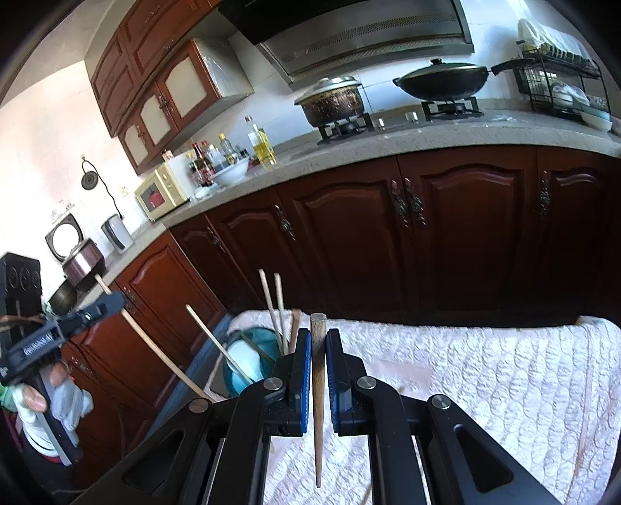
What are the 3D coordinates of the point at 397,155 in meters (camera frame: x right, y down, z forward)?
(0.214, -0.307, 0.528)

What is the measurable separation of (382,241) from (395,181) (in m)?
0.212

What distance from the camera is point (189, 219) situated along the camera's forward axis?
101.6cm

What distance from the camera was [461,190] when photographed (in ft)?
1.689

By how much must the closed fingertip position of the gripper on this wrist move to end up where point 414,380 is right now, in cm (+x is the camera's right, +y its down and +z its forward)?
(15.5, 12.5, 19.3)

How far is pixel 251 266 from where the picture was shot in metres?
1.081

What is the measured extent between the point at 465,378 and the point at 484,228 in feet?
1.560

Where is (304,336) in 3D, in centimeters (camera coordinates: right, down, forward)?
(-0.4, 2.9, 11.4)

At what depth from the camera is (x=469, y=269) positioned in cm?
65.6

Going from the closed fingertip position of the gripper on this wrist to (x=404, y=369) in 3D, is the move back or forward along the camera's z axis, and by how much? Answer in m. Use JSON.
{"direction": "forward", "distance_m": 0.207}

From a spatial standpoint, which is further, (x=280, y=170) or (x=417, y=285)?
(x=417, y=285)

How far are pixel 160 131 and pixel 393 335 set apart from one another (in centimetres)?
156.9

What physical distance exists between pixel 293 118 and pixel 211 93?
0.455m

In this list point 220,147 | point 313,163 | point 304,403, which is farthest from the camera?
point 220,147

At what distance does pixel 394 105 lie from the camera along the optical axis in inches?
33.04

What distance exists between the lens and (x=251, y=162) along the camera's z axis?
1119mm

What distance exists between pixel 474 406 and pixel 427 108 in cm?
86.0

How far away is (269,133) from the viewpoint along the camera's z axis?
3.799 ft

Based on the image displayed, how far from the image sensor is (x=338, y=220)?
745mm

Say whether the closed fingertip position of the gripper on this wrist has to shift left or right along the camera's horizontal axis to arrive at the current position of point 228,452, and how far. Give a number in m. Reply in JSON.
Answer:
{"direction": "left", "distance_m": 0.023}

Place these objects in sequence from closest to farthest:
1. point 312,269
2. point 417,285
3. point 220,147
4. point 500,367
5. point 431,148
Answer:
point 500,367
point 431,148
point 417,285
point 312,269
point 220,147

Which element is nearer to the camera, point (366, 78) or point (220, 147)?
point (366, 78)

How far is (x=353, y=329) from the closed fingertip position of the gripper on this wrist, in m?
0.289

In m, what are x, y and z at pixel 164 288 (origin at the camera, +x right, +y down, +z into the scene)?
(-0.817, 0.065, 1.138)

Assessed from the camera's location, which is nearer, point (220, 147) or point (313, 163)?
point (313, 163)

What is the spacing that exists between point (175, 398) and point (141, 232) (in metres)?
1.067

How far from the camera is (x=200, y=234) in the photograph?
1.060 m
